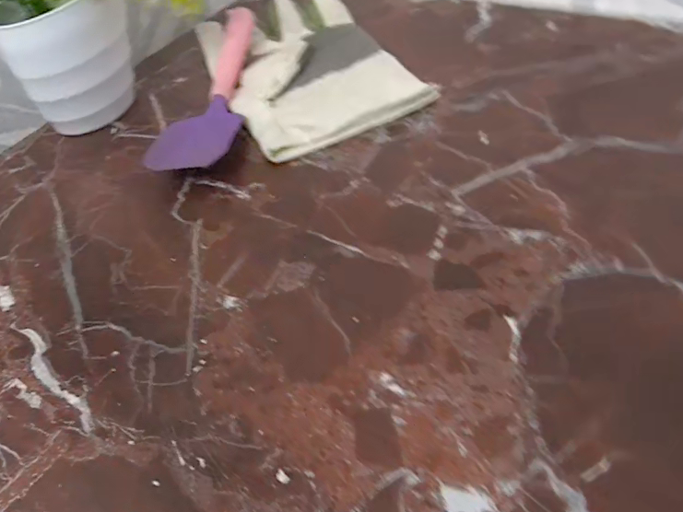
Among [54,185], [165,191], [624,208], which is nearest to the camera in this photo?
[624,208]

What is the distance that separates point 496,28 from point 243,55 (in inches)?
8.13

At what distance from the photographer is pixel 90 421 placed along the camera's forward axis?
1.087ft

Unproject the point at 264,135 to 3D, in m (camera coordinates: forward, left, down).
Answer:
(0.512, 0.065, -0.089)

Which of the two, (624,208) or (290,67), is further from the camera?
(290,67)

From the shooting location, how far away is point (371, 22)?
0.639m

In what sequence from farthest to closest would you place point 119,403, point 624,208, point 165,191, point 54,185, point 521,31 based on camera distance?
point 521,31 → point 54,185 → point 165,191 → point 624,208 → point 119,403

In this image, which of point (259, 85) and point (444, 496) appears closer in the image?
point (444, 496)

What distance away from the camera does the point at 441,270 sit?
15.36 inches

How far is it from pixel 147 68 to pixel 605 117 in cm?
42.5

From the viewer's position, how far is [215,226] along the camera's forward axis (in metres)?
0.450

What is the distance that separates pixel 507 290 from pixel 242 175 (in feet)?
0.700

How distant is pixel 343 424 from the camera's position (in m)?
0.318

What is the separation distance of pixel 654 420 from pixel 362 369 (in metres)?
0.121

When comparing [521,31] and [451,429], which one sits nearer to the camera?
[451,429]

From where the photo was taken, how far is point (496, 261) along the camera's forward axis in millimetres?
390

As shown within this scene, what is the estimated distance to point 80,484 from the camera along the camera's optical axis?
30.1 cm

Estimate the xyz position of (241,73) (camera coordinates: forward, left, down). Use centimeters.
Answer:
(58.9, 9.7, -15.7)

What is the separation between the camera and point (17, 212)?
1.651ft

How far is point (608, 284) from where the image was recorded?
1.211 ft

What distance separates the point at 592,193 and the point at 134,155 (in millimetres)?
344

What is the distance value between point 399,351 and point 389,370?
0.013m

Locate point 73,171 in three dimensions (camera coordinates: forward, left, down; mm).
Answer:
(539, 245, -75)
